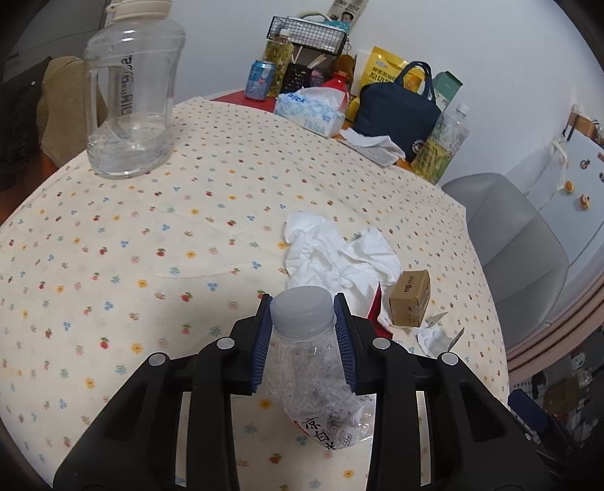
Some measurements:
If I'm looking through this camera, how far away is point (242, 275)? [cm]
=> That's 17.8 centimetres.
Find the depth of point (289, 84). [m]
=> 0.633 metres from the camera.
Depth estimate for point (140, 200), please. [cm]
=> I'd estimate 18.9 centimetres.
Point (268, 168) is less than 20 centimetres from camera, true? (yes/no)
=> no
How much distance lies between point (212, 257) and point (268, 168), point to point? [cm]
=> They're about 16.5 centimetres apart.
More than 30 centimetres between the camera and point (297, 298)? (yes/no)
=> no
